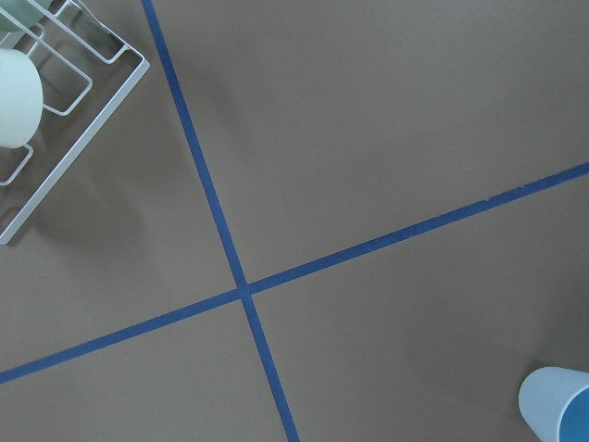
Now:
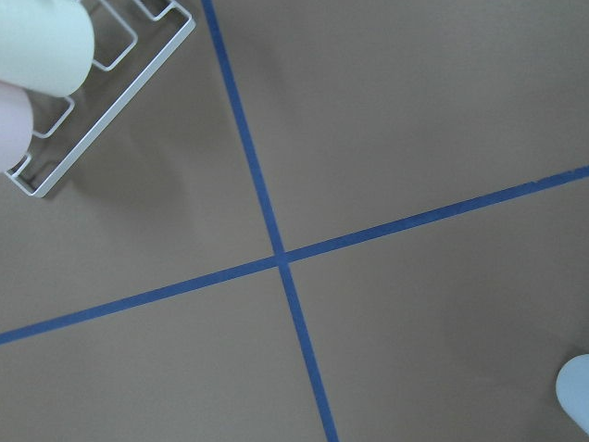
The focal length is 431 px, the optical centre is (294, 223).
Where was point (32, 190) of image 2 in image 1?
out of view
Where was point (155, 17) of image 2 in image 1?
[108, 60]
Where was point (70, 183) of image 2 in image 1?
[33, 228]
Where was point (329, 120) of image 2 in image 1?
[283, 152]
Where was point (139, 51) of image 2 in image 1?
[94, 94]
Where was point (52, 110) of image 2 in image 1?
[13, 157]
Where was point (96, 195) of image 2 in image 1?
[59, 239]
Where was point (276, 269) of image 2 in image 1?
[239, 301]
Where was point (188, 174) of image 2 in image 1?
[148, 212]
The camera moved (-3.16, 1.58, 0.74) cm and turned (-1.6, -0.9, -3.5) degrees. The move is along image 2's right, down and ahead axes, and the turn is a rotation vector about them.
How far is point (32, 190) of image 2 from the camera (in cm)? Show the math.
Same point in image 1: out of view, so can't triangulate
Depth by eye ~ 41.3 cm
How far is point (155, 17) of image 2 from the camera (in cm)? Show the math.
Same point in image 1: (108, 60)
Lens distortion: small
With the camera's turn undone = (108, 60) rotated by (1.6, 0.9, 3.5) degrees = (125, 36)
Shift in x = 125 - 155 = -30 px
Pixels from centre = 125 - 294 = -169 px
Depth = (focal length * move right - pixels from centre * move ahead) / shift = (431 * (-3.16) - (-169) * 0.74) / (-30) = (-1361.96 - (-125.06)) / (-30) = -1236.9 / (-30) = 41.2 cm
